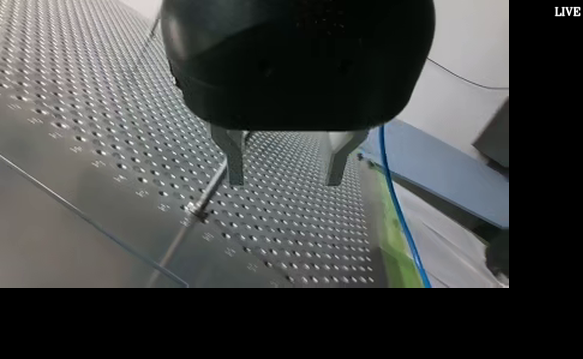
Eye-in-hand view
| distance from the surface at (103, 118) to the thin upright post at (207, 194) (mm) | 135 |
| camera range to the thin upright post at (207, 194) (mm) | 286 |
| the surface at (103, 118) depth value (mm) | 342 |
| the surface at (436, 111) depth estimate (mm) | 1448 |
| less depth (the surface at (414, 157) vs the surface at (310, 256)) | surface at (310, 256) |
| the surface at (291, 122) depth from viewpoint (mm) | 91 |
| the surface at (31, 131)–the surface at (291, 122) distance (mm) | 245 |
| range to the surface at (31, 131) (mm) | 265 |
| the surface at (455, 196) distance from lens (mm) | 908 |
